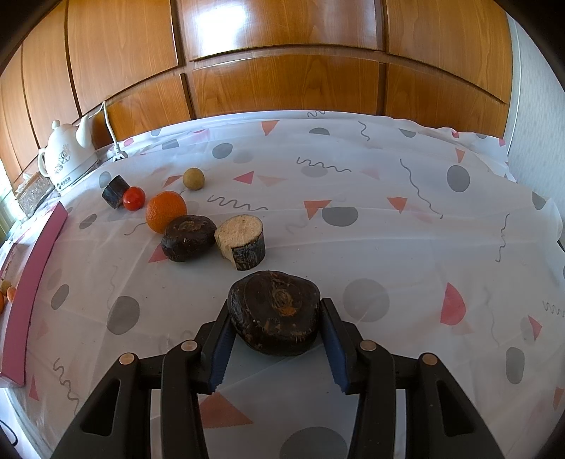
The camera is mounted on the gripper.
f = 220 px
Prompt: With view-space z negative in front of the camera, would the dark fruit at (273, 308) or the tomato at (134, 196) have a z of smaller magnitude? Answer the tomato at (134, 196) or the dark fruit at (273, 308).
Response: the dark fruit

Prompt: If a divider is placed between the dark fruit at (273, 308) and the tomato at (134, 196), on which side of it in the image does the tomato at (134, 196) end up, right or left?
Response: left

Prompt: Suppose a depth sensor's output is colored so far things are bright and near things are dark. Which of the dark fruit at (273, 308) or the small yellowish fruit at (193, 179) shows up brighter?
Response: the small yellowish fruit

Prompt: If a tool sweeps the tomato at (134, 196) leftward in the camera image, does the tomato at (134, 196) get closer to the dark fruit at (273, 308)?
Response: no

